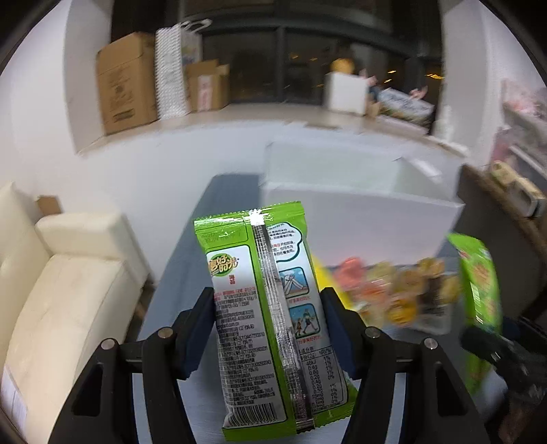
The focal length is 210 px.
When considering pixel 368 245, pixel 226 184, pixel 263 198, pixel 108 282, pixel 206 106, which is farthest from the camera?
pixel 206 106

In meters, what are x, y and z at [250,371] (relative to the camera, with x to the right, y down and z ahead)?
(-0.010, 0.065, 0.087)

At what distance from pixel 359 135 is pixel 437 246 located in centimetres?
36.2

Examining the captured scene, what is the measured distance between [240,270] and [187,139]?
20.01 inches

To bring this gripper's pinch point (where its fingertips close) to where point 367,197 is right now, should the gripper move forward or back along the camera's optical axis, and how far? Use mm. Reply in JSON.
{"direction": "forward", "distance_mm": 83}

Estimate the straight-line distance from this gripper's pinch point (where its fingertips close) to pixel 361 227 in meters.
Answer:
0.17

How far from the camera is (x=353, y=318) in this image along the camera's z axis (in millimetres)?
81

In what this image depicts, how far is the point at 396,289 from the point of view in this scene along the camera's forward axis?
0.22m

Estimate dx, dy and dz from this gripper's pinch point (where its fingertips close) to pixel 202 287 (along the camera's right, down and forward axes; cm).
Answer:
(-8.6, 3.1, 12.4)

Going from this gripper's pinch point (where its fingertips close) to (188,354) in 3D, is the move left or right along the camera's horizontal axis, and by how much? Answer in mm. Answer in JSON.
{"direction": "left", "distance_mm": 31}

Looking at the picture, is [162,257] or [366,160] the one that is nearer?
[366,160]

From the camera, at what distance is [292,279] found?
0.11 m

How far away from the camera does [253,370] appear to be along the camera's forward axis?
8.7 cm

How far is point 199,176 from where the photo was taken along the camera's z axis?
1.829 feet

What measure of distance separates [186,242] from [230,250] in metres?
0.23

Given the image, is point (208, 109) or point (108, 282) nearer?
point (108, 282)

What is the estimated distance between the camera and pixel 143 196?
595mm

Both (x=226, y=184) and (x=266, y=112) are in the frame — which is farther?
(x=266, y=112)

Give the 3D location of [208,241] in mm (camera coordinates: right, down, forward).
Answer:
(-38, 3, 127)

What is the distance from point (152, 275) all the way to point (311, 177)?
832 millimetres

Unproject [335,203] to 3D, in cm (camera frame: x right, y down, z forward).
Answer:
(7.2, -3.6, 22.2)

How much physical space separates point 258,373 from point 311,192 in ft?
0.58

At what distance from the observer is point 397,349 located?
0.06m

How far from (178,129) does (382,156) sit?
50.1 cm

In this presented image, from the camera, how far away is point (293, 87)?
0.84 meters

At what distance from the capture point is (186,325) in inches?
3.07

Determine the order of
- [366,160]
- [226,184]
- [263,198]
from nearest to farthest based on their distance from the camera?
[263,198], [366,160], [226,184]
